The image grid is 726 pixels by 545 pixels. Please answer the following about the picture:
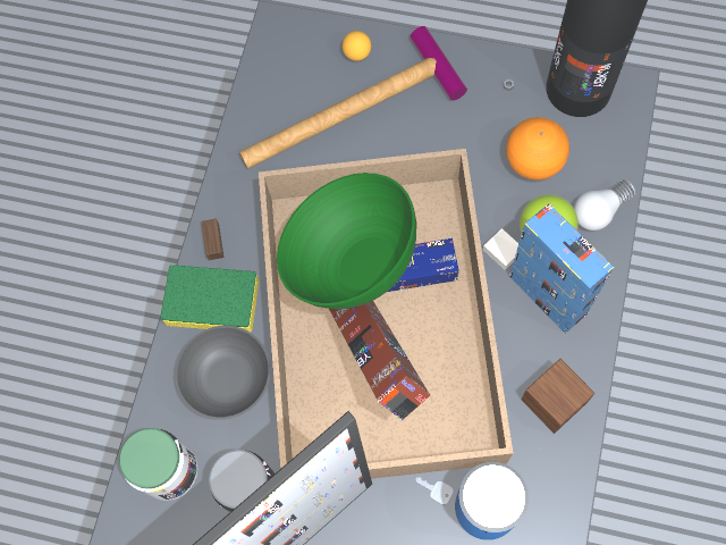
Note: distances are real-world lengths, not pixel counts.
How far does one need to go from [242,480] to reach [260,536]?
0.255 m

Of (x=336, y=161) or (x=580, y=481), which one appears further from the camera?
(x=336, y=161)

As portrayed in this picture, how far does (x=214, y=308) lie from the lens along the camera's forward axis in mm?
1215

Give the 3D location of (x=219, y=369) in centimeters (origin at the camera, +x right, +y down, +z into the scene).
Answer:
(-17.7, 12.0, 121.6)

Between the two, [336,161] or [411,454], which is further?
[336,161]

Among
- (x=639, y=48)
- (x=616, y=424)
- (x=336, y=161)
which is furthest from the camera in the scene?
(x=639, y=48)

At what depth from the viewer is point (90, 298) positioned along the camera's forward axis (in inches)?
80.80

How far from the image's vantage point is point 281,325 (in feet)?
4.044

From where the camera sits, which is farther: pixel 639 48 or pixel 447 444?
pixel 639 48

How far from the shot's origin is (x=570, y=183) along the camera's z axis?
1283mm

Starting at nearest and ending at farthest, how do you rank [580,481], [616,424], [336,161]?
[580,481] → [336,161] → [616,424]

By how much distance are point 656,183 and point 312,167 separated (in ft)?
3.606

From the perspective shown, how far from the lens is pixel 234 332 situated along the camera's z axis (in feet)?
3.962

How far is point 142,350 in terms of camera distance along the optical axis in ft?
6.592

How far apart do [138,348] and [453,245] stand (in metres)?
0.994

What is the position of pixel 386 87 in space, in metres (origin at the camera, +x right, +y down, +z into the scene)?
(0.031, -0.246, 1.315)

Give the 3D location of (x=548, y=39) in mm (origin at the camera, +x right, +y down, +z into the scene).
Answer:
(417, -524, 2212)

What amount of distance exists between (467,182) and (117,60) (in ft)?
4.255

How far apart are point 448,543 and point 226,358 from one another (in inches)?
13.74

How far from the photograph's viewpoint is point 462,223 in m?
1.268

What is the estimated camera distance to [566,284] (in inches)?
43.24

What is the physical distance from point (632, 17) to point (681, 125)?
3.567 ft

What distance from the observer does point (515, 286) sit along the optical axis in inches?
48.79
